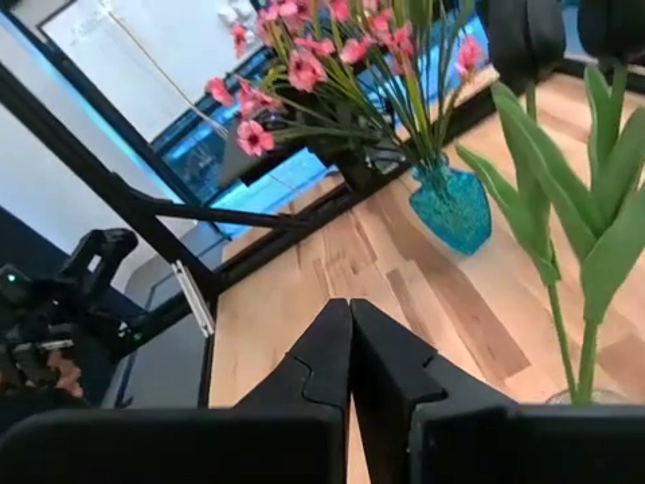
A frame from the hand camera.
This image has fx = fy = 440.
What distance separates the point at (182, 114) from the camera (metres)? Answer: 2.96
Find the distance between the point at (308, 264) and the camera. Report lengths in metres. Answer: 0.75
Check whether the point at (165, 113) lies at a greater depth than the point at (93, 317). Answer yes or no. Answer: yes
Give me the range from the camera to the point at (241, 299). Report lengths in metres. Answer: 0.79
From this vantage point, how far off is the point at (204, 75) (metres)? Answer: 2.93
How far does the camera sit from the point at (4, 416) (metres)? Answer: 1.93
